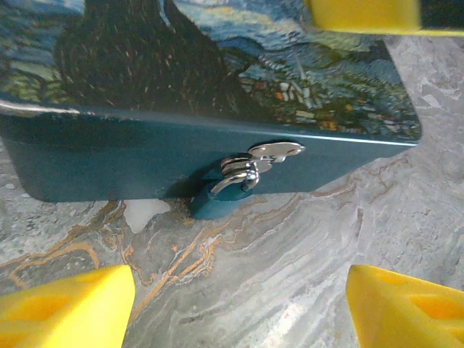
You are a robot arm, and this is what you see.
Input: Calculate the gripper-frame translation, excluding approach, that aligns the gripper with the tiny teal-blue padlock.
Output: 0.3 inches to the left; 0.3 inches up
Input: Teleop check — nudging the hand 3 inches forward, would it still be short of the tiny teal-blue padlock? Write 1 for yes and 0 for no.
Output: 0
